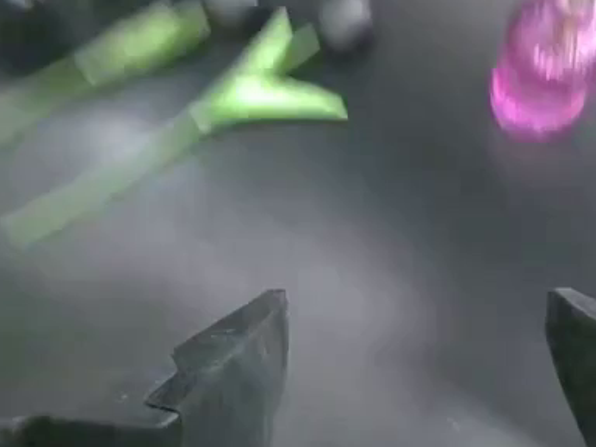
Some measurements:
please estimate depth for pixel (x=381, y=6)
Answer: The depth is 0.394 meters.
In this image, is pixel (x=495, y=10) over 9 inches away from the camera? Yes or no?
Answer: yes
